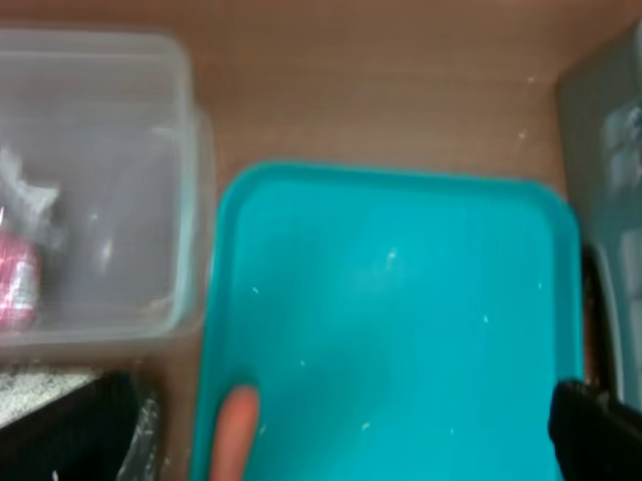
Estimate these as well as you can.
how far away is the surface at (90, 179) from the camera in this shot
Its depth is about 36.2cm.
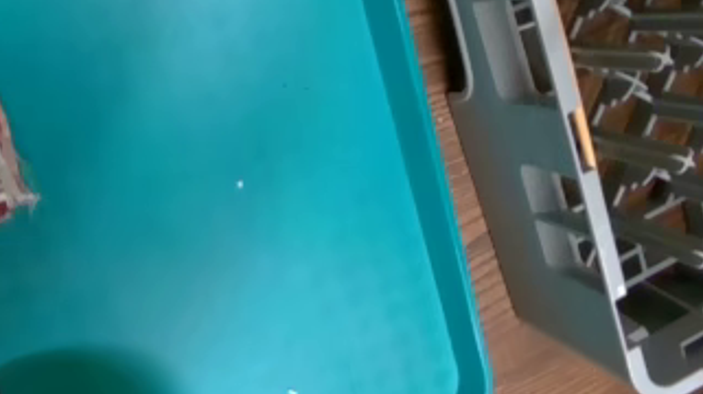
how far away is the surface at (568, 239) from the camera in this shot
Its depth is about 36.2cm.
